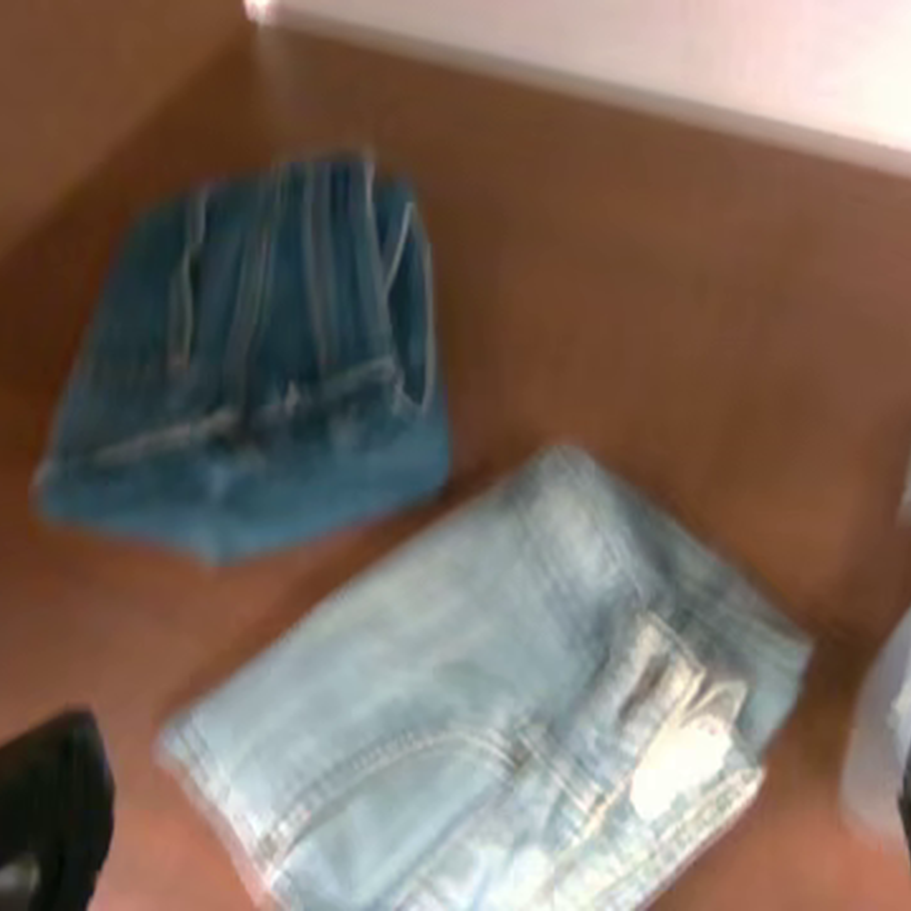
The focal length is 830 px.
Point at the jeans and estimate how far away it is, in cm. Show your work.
Position in the image: (251, 418)
Opposite edges: (70, 379), (433, 343)
Apparent size = sqrt((433 - 70)^2 + (379 - 343)^2) = 365 px
True size ≈ 20.1 cm
Depth = focal length * true size / apparent size = 830 * 20.1 / 365 = 45.7 cm
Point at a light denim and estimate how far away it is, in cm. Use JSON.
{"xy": [482, 747], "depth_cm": 35.7}
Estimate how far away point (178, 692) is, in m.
0.40
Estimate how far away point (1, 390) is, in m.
0.51
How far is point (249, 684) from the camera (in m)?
0.37
